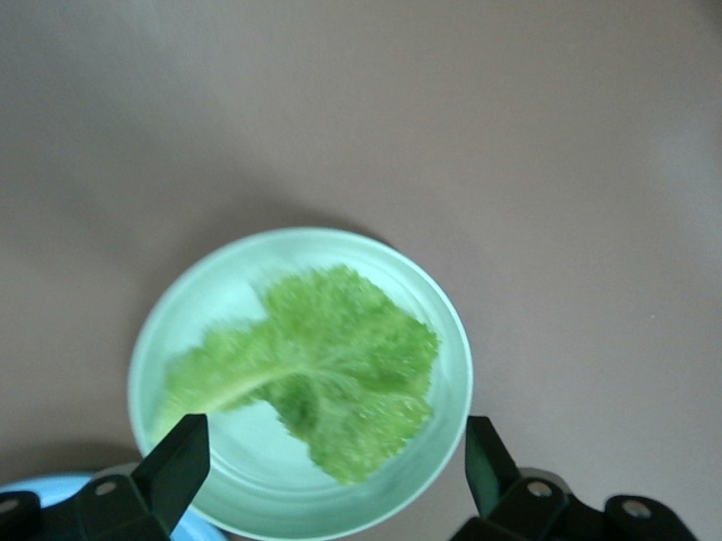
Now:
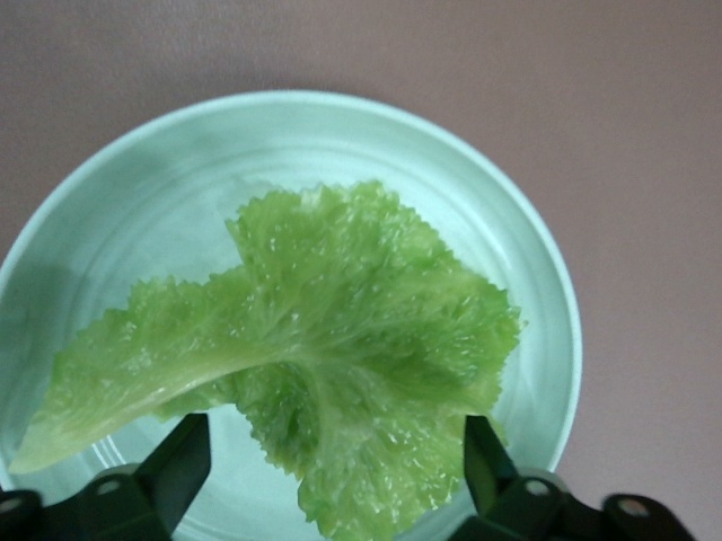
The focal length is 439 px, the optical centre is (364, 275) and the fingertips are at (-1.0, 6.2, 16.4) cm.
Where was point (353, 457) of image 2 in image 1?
[339, 426]
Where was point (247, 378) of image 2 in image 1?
[274, 384]
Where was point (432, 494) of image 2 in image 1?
[389, 448]
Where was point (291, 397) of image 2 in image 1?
[301, 394]
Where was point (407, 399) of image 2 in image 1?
[370, 392]
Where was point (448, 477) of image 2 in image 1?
[398, 438]
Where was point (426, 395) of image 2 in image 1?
[382, 388]
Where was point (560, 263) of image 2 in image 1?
[453, 307]
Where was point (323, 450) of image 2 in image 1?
[320, 423]
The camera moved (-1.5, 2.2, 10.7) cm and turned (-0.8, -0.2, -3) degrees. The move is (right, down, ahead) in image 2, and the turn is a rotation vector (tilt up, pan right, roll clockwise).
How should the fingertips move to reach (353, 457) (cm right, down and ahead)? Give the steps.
In image 1: (339, 426)
Lens distortion: small
Corrected for the turn = (339, 426) rotated by (0.8, 0.2, 3) degrees = (333, 418)
Disparity in y = 418 − 457 = -39 px
Pixels from centre = 418 − 275 = 143 px
Depth = (focal length × move down − pixels from centre × move ahead) / disparity = (439 × 2.2 − 143 × 10.7) / (-39) = (965.8 − 1530.1) / (-39) = -564.3 / (-39) = 14.5 cm
Right of the camera = (x − centre x) × depth / focal length = (353 − 364) × 14.5 / 439 = -0.4 cm
Down from the camera = (y − centre y) × depth / focal length = (457 − 275) × 14.5 / 439 = 6.0 cm
From the fingertips = (right, down, depth) − fingertips = (-0.4, 6.0, 14.5) − (-1.0, 6.2, 16.4) = (0.6, -0.2, -1.9) cm
Between the fingers? yes
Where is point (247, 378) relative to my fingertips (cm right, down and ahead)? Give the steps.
In image 1: (274, 384)
Lens distortion: small, but the point shifts too little to triangulate reliably
Depth by eye ≈ 15.2 cm
Right of the camera = (x − centre x) × depth / focal length = (247 − 364) × 15.2 / 439 = -4.1 cm
Down from the camera = (y − centre y) × depth / focal length = (378 − 275) × 15.2 / 439 = 3.6 cm
From the fingertips = (right, down, depth) − fingertips = (-4.1, 3.6, 15.2) − (-1.0, 6.2, 16.4) = (-3.1, -2.6, -1.2) cm
Between the fingers? no
